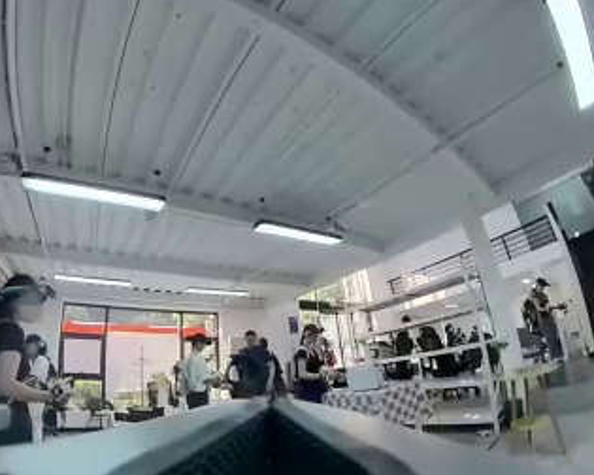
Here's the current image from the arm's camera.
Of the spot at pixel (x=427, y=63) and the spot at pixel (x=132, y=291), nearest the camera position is the spot at pixel (x=427, y=63).
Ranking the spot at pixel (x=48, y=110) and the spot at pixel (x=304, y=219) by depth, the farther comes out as the spot at pixel (x=304, y=219).
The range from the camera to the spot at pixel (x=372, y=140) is 8.3 feet.
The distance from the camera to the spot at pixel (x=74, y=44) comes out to 4.2 feet.
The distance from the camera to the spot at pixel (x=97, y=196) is 6.5 feet.
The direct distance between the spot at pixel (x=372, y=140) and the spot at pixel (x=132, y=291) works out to 15.4 feet.
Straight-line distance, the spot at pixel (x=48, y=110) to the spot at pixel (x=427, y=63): 9.2 feet.
